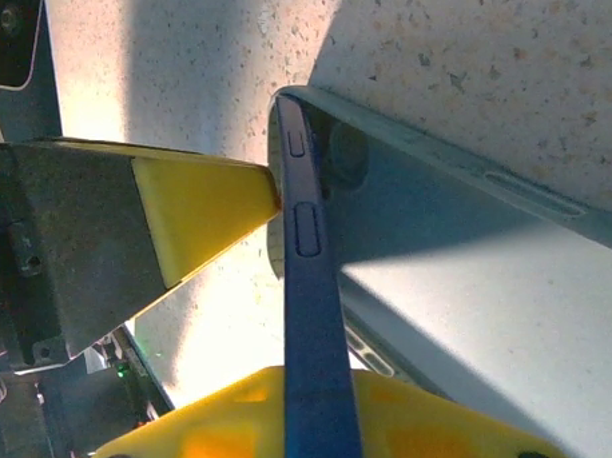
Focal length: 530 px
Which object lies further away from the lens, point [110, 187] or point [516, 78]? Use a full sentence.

Comparing point [110, 187] with point [516, 78], the object at greater depth is point [110, 187].

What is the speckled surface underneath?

The pale, open-topped tray-like object

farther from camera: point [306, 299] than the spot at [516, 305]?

no

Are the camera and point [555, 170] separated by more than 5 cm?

yes

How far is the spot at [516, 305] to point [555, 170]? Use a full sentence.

The direct distance between the spot at [516, 305] and point [555, 170] works out to 3.1 cm.

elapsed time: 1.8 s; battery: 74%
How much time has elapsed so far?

The elapsed time is 1.8 s.

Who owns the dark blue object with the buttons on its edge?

Can't tell from the photo

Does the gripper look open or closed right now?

Closed around a thin dark object

